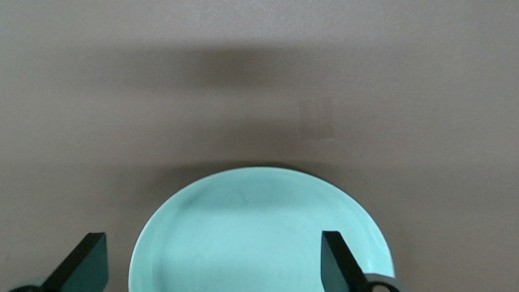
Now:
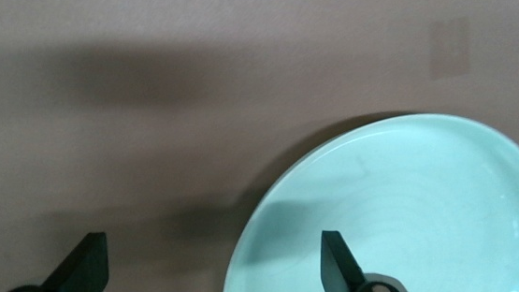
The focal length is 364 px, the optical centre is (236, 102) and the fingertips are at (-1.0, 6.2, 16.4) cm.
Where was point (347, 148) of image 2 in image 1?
[233, 181]
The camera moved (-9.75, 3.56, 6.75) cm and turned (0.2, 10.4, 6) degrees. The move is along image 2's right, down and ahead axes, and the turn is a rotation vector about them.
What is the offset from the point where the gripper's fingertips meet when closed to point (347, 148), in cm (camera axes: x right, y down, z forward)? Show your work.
Same point in image 1: (233, 181)
Lens distortion: small
With the camera's turn undone = (233, 181) rotated by (-0.2, -10.4, -6) degrees = (175, 187)
Disparity in x = 175 - 347 = -172 px
Pixels from centre = 175 - 236 = -61 px
Depth = (focal length * move right - pixels from centre * move ahead) / disparity = (364 * (-9.75) - (-61) * 6.75) / (-172) = (-3549 - (-411.75)) / (-172) = -3137.25 / (-172) = 18.2 cm
Right of the camera = (x - centre x) * depth / focal length = (347 - 236) * 18.2 / 364 = 5.5 cm
Down from the camera = (y - centre y) * depth / focal length = (148 - 102) * 18.2 / 364 = 2.3 cm
Offset = (right, down, depth) - fingertips = (5.5, 2.3, 18.2) - (-1.0, 6.2, 16.4) = (6.5, -3.9, 1.8) cm
Between the fingers? no
